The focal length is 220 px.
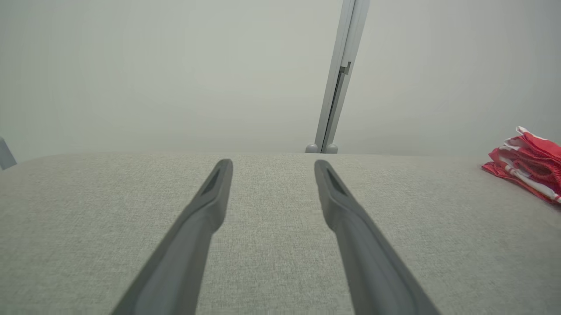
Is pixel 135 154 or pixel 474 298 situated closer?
pixel 474 298

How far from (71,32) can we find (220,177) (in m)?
0.69

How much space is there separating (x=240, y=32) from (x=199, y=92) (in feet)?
0.64

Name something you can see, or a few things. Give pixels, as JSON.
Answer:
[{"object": "garment", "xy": [528, 161]}]

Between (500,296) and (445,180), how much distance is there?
19.9 cm

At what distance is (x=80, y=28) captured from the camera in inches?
19.28

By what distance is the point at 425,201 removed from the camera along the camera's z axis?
11.57 inches

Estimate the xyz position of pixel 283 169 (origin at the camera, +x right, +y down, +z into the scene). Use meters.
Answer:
(0.005, 0.032, 0.347)

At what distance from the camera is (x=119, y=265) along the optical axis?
182 mm

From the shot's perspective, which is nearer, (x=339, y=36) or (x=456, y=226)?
(x=456, y=226)

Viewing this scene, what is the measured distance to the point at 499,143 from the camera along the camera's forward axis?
2.623ft

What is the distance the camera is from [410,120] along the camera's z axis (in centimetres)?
71.9

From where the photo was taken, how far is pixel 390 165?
0.38 metres

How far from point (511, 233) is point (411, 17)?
0.56 m

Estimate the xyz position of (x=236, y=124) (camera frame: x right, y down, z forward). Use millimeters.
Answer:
(-135, -79, 653)

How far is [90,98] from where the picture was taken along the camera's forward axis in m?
0.57

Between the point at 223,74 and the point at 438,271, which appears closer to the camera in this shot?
the point at 438,271

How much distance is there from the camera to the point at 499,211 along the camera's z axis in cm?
28.8
